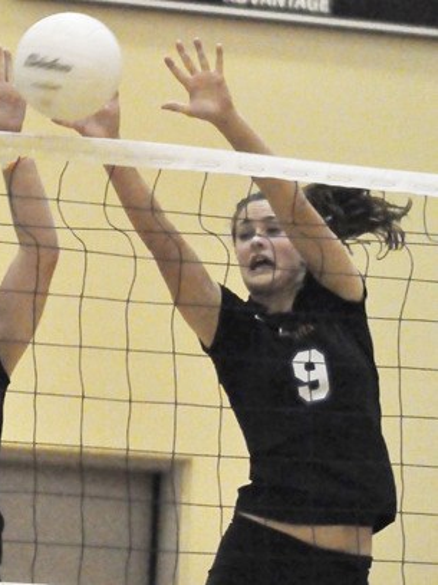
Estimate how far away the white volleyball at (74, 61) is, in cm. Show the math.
Edge pixels: (68, 12), (68, 122)
Physical size: about 25.6 cm
Size in the image = 122 - 12 = 110 px
Focal length: about 2990 px
Depth = focal length * physical size / size in the image = 2990 * 25.6 / 110 = 695.9 cm
